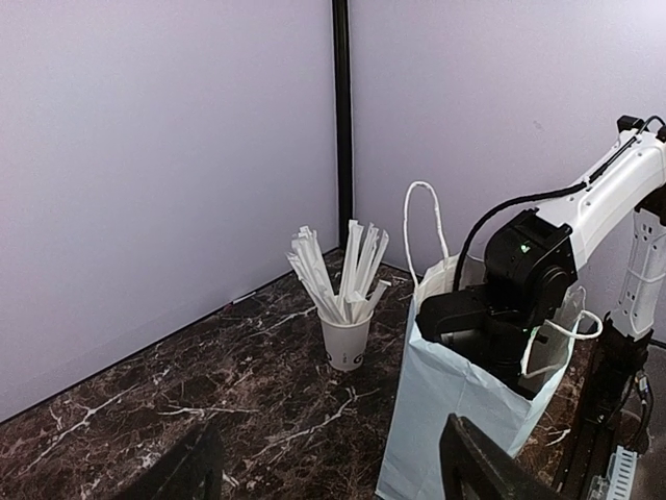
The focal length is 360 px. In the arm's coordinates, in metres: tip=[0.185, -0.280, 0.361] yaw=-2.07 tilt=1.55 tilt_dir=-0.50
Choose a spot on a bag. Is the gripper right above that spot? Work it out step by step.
Bag: at (440, 384)
Where the gripper would land: below the picture
Error right in the picture ~ 0.084 m
Error up in the picture ~ 0.128 m
Picture right, in the arm's axes = (cos(yaw), sin(yaw)) = (cos(-2.07), sin(-2.07)) = (-0.479, -0.878)
Picture up, in the arm's axes = (-sin(yaw), cos(yaw)) = (0.878, -0.479)
Move = error right * picture right + error up * picture up = 0.084 * (-0.479, -0.878) + 0.128 * (0.878, -0.479) = (0.072, -0.135) m
Goal = tip + move = (0.185, -0.280) + (0.072, -0.135) = (0.257, -0.415) m
Distance to move = sqrt(0.072**2 + (-0.135)**2) = 0.153 m
Lined up (within 0.02 m)? 0.153 >= 0.02, so no
